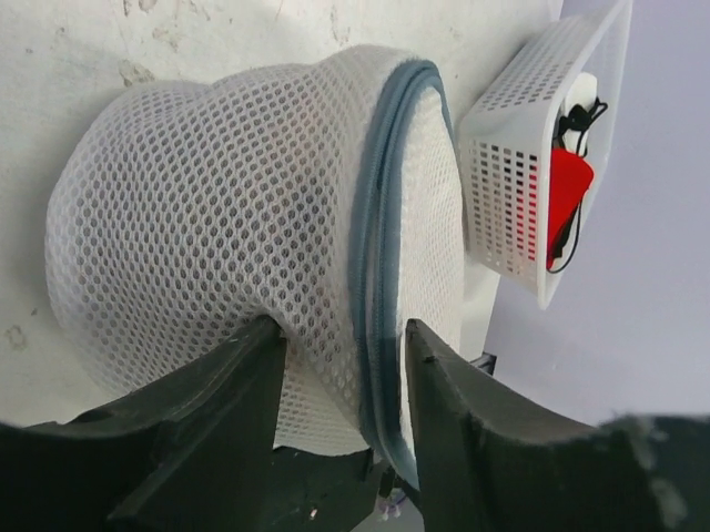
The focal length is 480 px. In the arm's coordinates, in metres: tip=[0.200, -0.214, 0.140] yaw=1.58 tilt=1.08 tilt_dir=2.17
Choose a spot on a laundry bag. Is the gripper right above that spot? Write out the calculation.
Laundry bag: at (256, 198)
Spot straight below the gripper: (102, 250)
Offset right in the picture ~ -0.012 m (measured parallel to the ground, though from here the point appears right of the landing spot)
Offset up in the picture ~ 0.040 m
Picture right, in the arm's axes = (cos(yaw), sin(yaw)) = (cos(1.58), sin(1.58)) = (-0.009, 1.000)
Picture up, in the arm's axes = (-sin(yaw), cos(yaw)) = (-1.000, -0.009)
Move = offset right * picture right + offset up * picture up = -0.012 * (-0.009, 1.000) + 0.040 * (-1.000, -0.009) = (-0.040, -0.012) m
New position = tip + move = (0.200, -0.214) + (-0.040, -0.012) = (0.160, -0.226) m
Length of the move = sqrt((-0.040)**2 + (-0.012)**2) = 0.042 m
Lined up (within 0.02 m)? 0.042 >= 0.02, so no
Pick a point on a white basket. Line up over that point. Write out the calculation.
White basket: at (505, 133)
Spot straight below the gripper: (102, 250)
Offset right in the picture ~ 0.359 m
Offset up in the picture ~ 0.029 m
Picture right, in the arm's axes = (cos(yaw), sin(yaw)) = (cos(1.58), sin(1.58)) = (-0.009, 1.000)
Picture up, in the arm's axes = (-sin(yaw), cos(yaw)) = (-1.000, -0.009)
Move = offset right * picture right + offset up * picture up = 0.359 * (-0.009, 1.000) + 0.029 * (-1.000, -0.009) = (-0.032, 0.359) m
New position = tip + move = (0.200, -0.214) + (-0.032, 0.359) = (0.168, 0.145) m
Length of the move = sqrt((-0.032)**2 + 0.359**2) = 0.360 m
Already lined up (within 0.02 m)? 0.360 >= 0.02, so no
